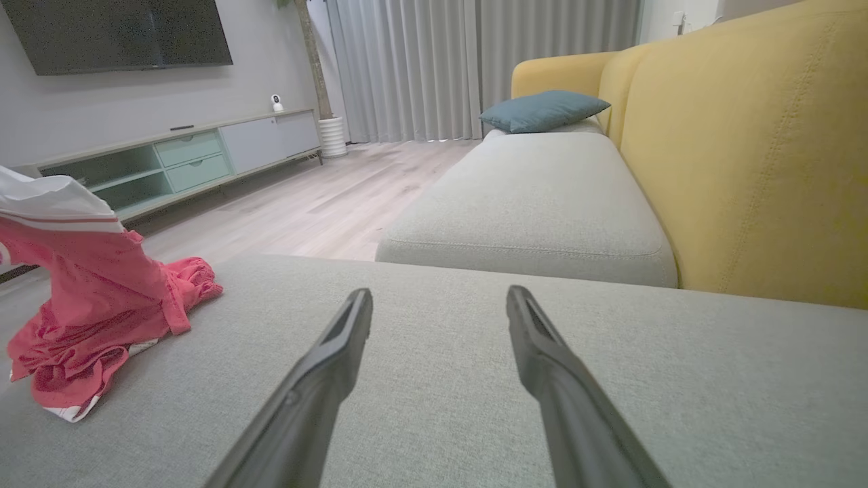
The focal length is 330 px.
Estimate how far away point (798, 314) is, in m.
0.329
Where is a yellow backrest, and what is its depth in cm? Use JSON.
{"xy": [746, 136], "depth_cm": 40.8}
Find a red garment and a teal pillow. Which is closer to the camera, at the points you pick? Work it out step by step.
Red garment: pixel (125, 295), depth: about 34.8 cm
Teal pillow: pixel (538, 112), depth: about 151.6 cm
Compare the depths: 34.8 < 151.6
Closer: red garment
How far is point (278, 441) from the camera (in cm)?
5.9
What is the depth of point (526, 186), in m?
0.783
